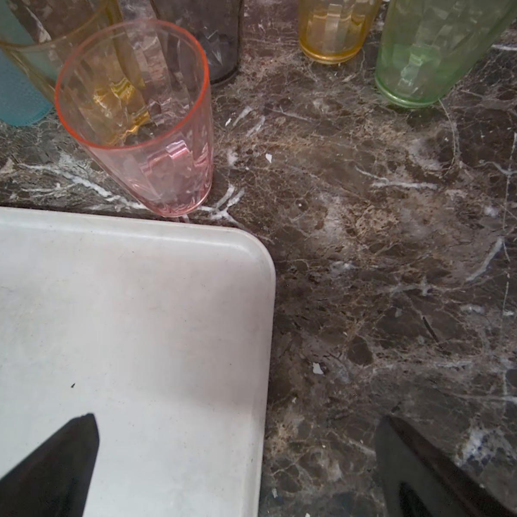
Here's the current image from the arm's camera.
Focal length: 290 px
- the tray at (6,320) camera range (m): 0.213
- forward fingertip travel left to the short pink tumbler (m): 0.155
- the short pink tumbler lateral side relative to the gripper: left
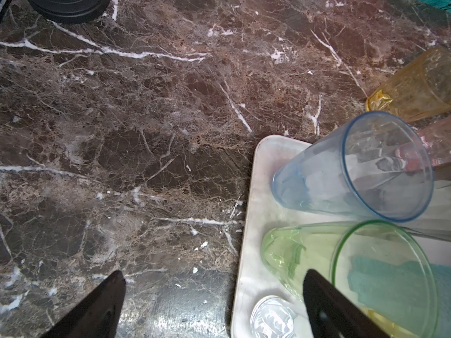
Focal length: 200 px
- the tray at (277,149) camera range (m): 0.292
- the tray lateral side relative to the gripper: right
